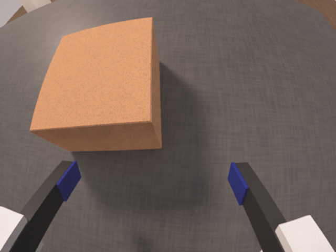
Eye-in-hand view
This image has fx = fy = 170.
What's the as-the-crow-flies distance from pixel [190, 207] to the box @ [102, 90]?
roughly 12.5 centimeters
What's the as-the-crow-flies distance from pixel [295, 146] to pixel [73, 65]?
roughly 24.3 centimeters
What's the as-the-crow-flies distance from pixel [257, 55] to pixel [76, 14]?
roughly 36.7 centimeters
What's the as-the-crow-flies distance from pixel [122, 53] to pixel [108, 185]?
roughly 12.4 centimeters
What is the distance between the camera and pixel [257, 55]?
It's roughly 20.9 centimeters from the lens.
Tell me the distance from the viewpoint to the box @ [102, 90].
It's about 11.8 centimeters away.
